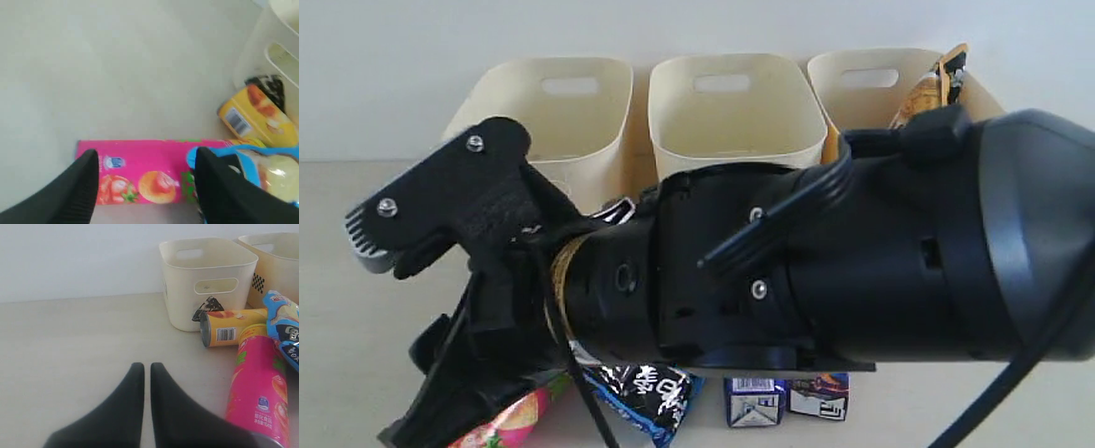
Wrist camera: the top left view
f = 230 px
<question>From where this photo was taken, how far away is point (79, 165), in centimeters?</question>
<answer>It's roughly 10 centimeters from the lens.</answer>
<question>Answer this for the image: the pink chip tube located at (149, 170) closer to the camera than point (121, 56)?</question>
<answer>yes</answer>
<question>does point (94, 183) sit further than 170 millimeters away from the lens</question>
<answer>no</answer>
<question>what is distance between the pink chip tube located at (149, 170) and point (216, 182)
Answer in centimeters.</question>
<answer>Around 15 centimeters.</answer>
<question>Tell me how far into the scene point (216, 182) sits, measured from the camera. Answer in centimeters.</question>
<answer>Maybe 9 centimeters.</answer>
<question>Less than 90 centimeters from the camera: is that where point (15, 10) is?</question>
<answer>yes</answer>
